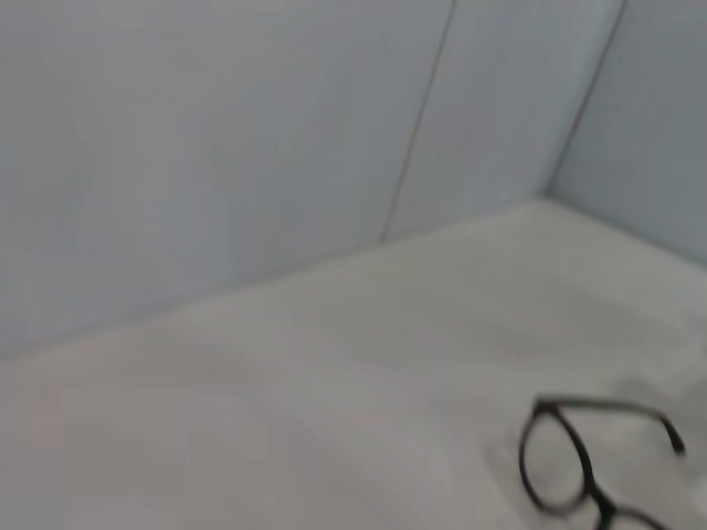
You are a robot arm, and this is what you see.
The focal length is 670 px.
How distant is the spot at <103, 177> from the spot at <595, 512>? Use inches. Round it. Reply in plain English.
Around 14 inches.
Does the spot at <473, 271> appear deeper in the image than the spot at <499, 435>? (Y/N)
Y
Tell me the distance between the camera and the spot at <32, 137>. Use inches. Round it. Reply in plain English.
Estimated at 13 inches.
